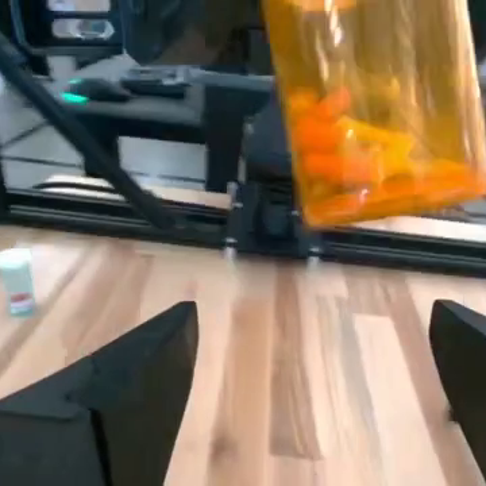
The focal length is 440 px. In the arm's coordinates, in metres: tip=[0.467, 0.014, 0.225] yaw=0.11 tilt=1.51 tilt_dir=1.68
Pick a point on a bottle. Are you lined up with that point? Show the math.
Bottle: pixel (373, 56)
Going straight down, the gripper lands: below the picture
Offset right in the picture ≈ 0.005 m
Offset up in the picture ≈ 0.014 m
Picture right, in the arm's axes = (cos(yaw), sin(yaw)) = (cos(0.11), sin(0.11)) = (0.994, 0.110)
Picture up, in the arm's axes = (-sin(yaw), cos(yaw)) = (-0.110, 0.994)
Move = offset right × picture right + offset up × picture up = 0.005 × (0.994, 0.110) + 0.014 × (-0.110, 0.994) = (0.003, 0.014) m
New position = tip + move = (0.467, 0.014) + (0.003, 0.014) = (0.470, 0.028) m
Distance to move = √(0.003² + 0.014²) = 0.014 m
Lined up (within 0.02 m)? 0.014 < 0.02, so yes
